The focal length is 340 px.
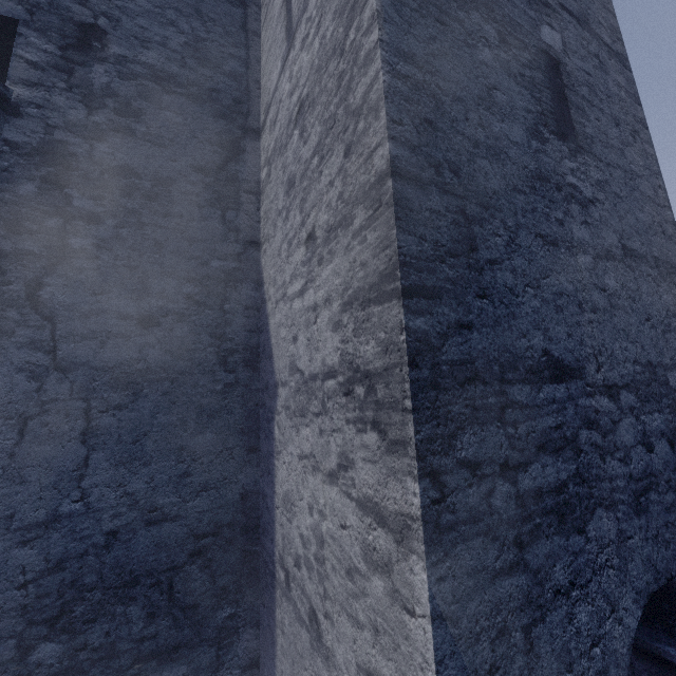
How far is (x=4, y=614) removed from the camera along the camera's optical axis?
97.0 inches

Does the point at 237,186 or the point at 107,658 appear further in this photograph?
the point at 237,186

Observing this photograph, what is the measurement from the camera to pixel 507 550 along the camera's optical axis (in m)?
1.46

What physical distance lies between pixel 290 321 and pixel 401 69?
181 centimetres

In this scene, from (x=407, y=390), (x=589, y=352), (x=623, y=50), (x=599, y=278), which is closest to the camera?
(x=407, y=390)

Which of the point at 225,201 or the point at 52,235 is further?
the point at 225,201

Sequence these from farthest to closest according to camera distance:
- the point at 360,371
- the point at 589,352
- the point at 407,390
the point at 589,352, the point at 360,371, the point at 407,390

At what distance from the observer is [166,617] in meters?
2.86

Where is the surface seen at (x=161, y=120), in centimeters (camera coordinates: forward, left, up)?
(377, 197, 242)

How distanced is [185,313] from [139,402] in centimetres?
95

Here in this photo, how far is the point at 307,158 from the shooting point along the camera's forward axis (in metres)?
2.68

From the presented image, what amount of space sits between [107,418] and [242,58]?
4694 mm

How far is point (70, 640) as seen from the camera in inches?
102

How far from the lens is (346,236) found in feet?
6.56

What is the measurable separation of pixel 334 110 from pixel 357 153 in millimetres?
589

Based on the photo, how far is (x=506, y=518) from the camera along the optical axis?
59.0 inches

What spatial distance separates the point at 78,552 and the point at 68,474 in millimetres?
617

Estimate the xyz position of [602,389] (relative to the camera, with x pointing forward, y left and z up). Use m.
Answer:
(2.06, -1.62, -0.31)

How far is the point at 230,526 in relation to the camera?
321 centimetres

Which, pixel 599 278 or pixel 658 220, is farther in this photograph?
pixel 658 220

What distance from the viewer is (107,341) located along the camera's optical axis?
3.10 meters

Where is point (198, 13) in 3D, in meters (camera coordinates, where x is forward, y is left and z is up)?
(4.28, 1.77, 4.11)

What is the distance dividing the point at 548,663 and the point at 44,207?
4.72 metres
